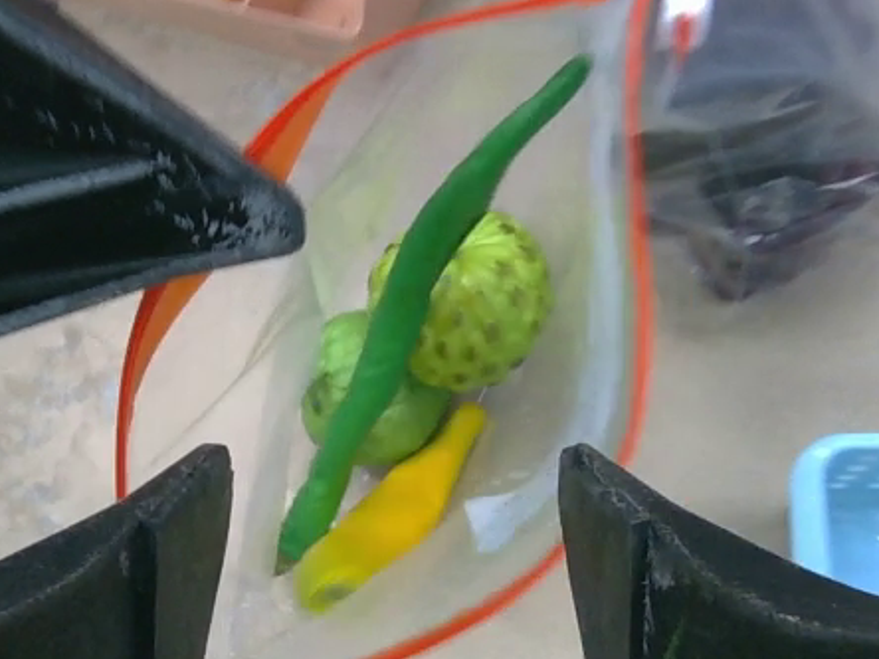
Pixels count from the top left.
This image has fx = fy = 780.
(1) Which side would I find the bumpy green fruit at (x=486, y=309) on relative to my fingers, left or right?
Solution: right
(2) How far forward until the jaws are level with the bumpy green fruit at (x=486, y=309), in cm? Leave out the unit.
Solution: 12.8
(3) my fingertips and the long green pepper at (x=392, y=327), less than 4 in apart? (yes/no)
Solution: No
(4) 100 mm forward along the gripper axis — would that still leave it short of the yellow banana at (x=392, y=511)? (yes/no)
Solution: No
